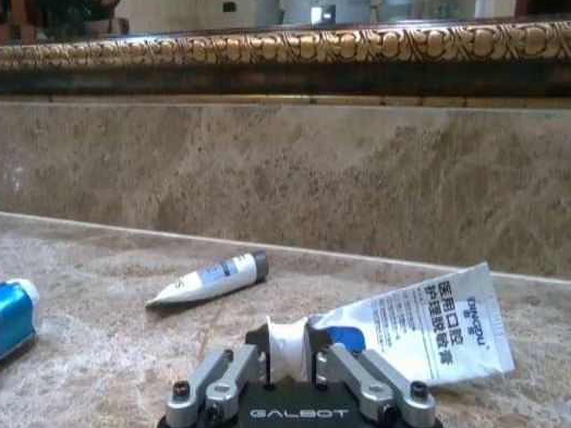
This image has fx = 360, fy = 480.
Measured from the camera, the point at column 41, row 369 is 23.6 cm away.
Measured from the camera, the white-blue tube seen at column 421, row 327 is 23.9 cm away.
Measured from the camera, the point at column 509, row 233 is 35.5 cm away.
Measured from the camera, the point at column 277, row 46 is 36.1 cm away.
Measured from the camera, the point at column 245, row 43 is 36.8 cm away.
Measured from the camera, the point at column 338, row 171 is 38.2 cm away.
